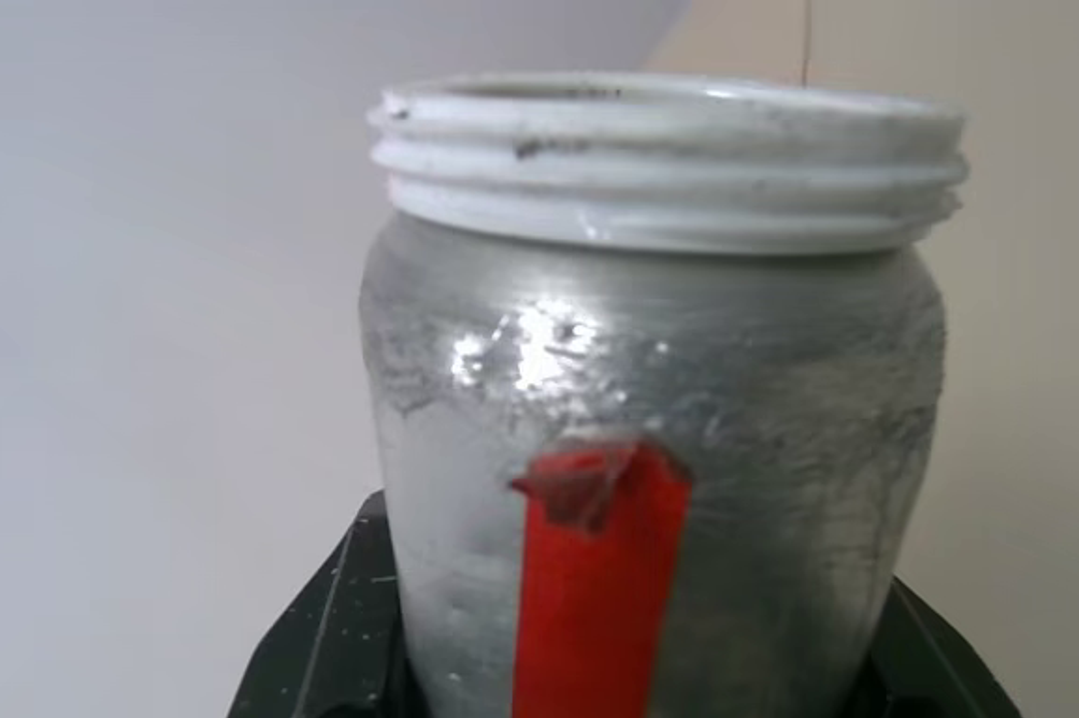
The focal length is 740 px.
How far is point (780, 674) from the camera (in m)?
0.06
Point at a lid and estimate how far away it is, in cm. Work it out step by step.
Location: (505, 176)
Opposite edges: (378, 145), (962, 180)
Size in pixels = sqrt((962 - 378)**2 + (180 - 145)**2) = 585 px
Actual size ~ 4.6 cm
Depth = focal length * actual size / size in pixels = 740 * 4.6 / 585 = 5.8 cm
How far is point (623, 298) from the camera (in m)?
0.05
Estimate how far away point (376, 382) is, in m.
0.06
